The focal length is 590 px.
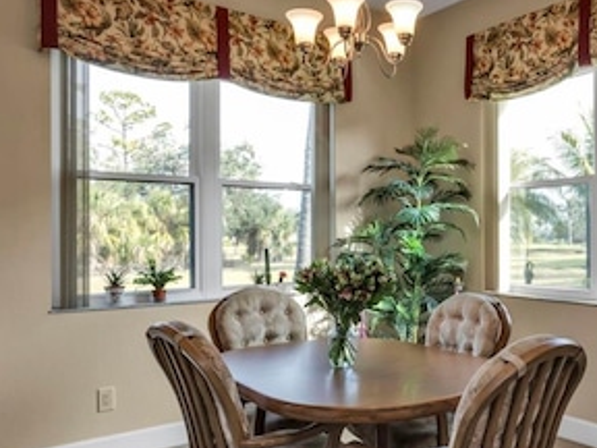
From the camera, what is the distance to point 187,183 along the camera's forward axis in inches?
154

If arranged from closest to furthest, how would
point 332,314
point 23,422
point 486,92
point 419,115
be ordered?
point 332,314, point 23,422, point 486,92, point 419,115

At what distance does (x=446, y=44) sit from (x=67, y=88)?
2.65 m

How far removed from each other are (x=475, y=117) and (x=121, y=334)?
9.07ft

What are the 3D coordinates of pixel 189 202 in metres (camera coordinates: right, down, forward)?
(-0.65, -0.14, 3.93)

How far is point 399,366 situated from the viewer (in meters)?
2.32

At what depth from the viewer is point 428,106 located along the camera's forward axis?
4.63 meters

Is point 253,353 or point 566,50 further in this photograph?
point 566,50

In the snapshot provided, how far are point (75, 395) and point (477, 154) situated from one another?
9.76 feet

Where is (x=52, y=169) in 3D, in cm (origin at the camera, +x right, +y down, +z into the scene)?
(-130, -30, 349)

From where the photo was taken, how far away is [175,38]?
3.72 metres

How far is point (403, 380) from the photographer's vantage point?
2.08 meters

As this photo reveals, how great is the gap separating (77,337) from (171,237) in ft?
2.55

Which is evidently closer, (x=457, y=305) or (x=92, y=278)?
(x=457, y=305)

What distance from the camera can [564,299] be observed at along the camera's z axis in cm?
358

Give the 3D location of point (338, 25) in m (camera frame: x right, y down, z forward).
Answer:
(0.18, -0.80, 2.38)

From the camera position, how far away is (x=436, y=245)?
4.53 m

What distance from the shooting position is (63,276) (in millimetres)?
3537

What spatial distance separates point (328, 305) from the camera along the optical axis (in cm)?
232

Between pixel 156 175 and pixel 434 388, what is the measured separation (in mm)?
2430

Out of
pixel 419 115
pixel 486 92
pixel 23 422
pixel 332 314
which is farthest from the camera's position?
pixel 419 115

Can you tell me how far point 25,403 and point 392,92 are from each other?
324 cm

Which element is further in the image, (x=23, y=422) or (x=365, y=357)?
(x=23, y=422)
